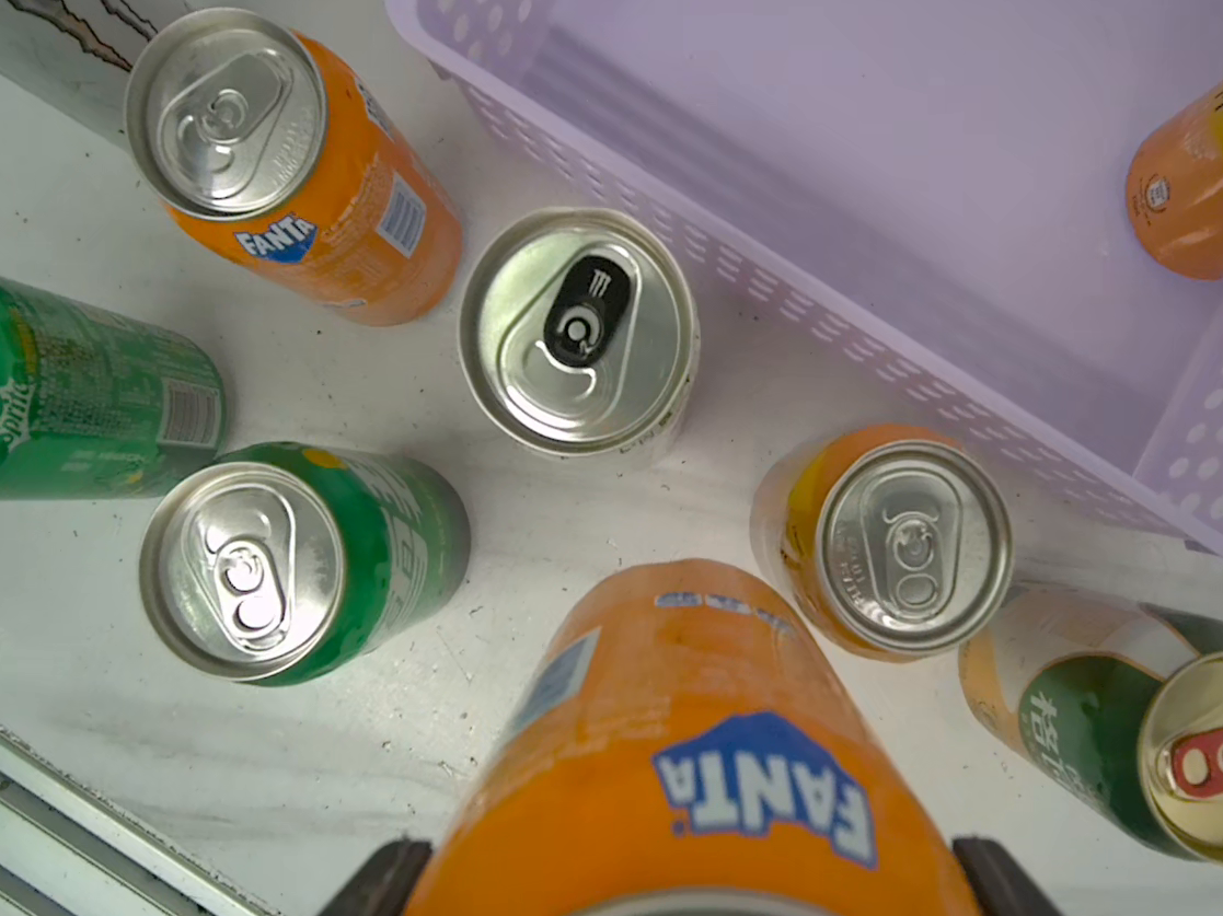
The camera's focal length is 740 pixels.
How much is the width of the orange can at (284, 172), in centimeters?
6.2 cm wide.
